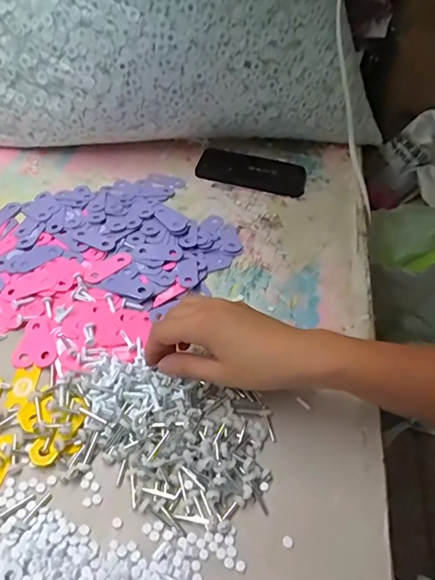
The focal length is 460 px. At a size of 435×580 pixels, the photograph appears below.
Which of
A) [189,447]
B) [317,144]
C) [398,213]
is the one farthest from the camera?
[398,213]

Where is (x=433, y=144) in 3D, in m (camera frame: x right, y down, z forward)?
(0.461, -0.311, 0.988)

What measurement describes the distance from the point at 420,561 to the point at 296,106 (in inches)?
43.53

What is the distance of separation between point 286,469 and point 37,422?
0.725ft

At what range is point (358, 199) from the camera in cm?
68.5

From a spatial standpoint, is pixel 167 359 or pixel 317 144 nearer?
pixel 167 359

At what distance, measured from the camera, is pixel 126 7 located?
540mm

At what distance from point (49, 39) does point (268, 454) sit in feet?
1.826

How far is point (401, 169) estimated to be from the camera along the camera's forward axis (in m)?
1.059

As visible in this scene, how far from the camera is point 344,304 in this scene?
546 mm

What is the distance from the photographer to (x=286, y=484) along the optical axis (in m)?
0.395

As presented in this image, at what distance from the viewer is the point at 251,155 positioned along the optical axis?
0.749 meters

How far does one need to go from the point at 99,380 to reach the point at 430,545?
43.15 inches

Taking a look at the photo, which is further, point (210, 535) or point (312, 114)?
point (312, 114)

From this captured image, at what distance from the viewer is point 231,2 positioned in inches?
21.65

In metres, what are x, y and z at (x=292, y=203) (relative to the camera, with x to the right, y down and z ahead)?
(0.108, -0.126, 0.669)

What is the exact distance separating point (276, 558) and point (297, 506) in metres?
0.044

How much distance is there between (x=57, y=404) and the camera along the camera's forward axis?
41.0 cm

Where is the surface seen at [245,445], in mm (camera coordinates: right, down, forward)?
(25, 139, 414)

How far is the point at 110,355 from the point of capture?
1.485 ft

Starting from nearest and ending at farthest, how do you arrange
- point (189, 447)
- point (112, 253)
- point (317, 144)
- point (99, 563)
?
point (99, 563) → point (189, 447) → point (112, 253) → point (317, 144)

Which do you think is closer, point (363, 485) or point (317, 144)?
point (363, 485)

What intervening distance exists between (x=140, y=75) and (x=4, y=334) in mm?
363
